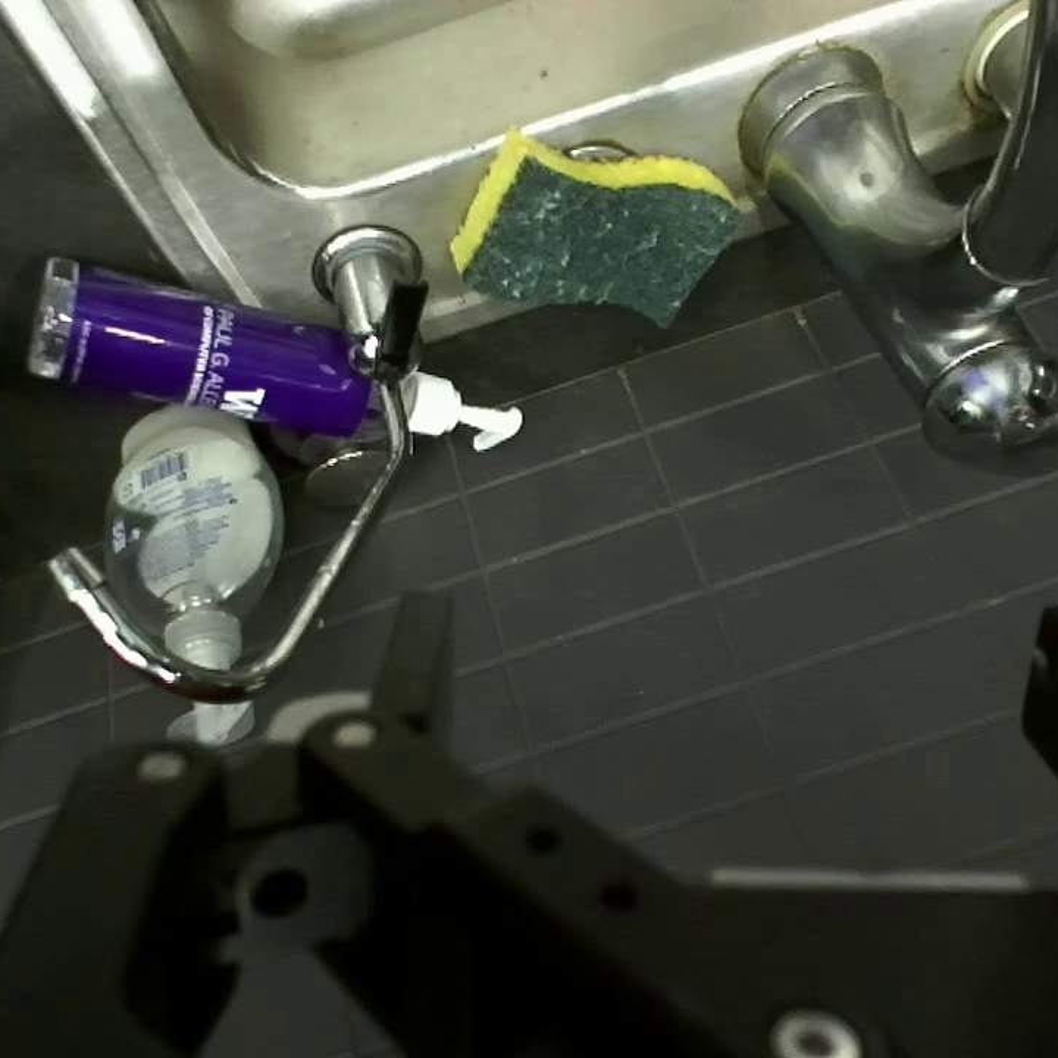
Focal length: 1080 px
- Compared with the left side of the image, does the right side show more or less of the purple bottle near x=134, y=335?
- less
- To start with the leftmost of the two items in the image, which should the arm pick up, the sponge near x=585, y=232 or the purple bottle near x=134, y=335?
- the purple bottle
